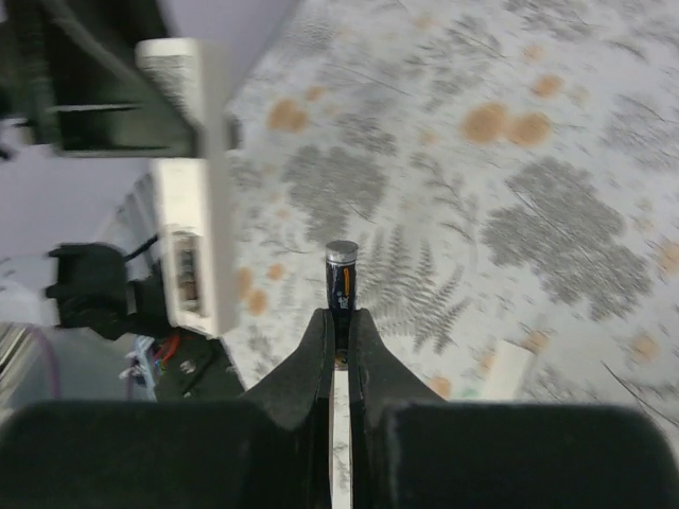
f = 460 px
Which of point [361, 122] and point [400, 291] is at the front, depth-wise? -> Between point [361, 122] and point [400, 291], the one closer to the camera is point [400, 291].
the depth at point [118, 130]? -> Point [118, 130] is at a depth of 0.222 meters.
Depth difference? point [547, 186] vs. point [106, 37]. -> How much farther point [547, 186] is than point [106, 37] from the camera: 0.123 meters.
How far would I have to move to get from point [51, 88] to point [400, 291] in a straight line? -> The Euclidean distance from point [51, 88] to point [400, 291] measures 0.274 meters.
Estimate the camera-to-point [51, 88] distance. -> From the viewpoint of this photo, point [51, 88] is 0.222 meters away.
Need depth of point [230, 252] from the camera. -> The camera is separated from point [230, 252] by 0.241 meters.
